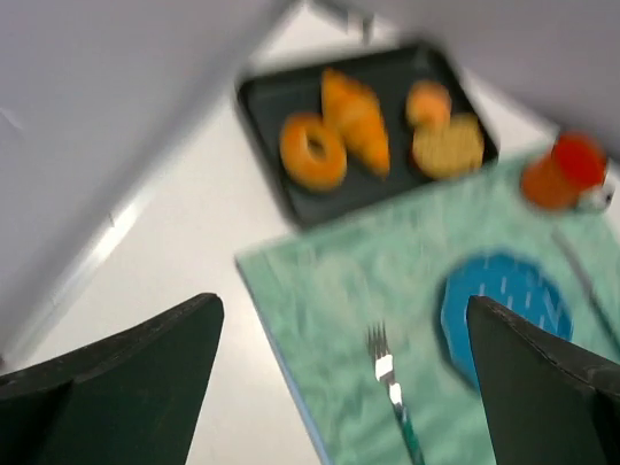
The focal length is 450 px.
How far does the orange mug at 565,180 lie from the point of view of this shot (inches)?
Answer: It's roughly 24.2 in from the lens.
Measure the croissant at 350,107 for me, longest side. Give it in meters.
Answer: 0.141 m, roughly.
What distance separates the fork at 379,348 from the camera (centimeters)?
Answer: It's roughly 54.3 cm from the lens.
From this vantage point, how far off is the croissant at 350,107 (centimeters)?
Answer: 58.5 cm or so.
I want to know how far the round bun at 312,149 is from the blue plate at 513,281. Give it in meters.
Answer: Somewhere around 0.322 m.
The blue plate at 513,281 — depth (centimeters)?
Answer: Roughly 61.4 cm.
